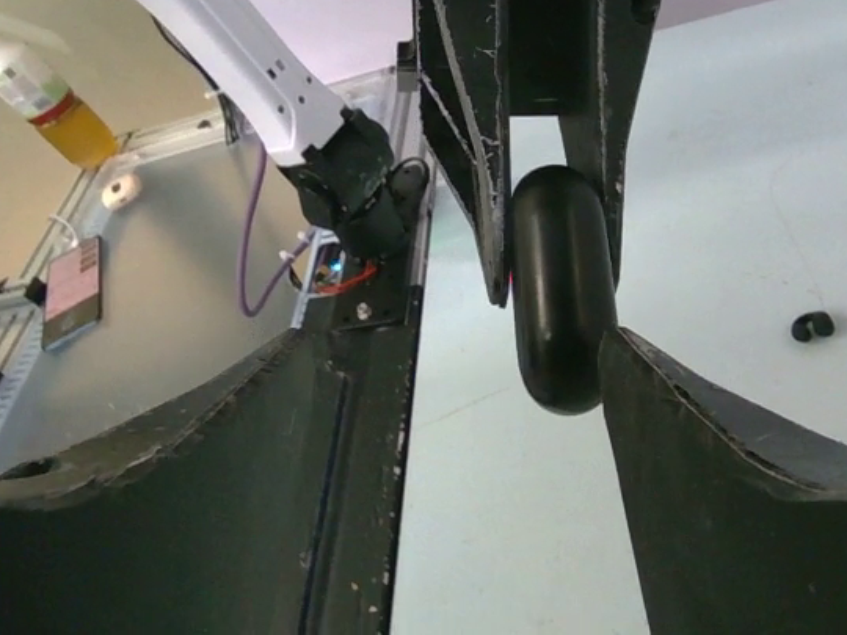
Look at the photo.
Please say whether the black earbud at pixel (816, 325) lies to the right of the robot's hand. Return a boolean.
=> True
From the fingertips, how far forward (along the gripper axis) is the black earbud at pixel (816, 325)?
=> 17.3 cm.
